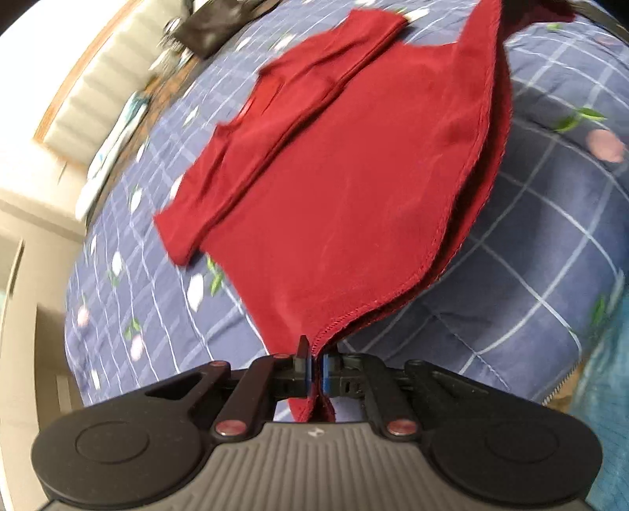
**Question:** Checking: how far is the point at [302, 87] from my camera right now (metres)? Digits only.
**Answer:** 0.363

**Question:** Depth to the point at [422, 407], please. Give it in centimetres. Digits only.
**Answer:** 7.2

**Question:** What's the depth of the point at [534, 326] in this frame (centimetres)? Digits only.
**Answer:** 17.1

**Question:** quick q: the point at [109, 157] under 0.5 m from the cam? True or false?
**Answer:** False.

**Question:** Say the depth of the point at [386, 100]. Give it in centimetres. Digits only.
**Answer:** 28.6

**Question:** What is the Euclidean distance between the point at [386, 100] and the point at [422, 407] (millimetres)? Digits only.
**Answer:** 322

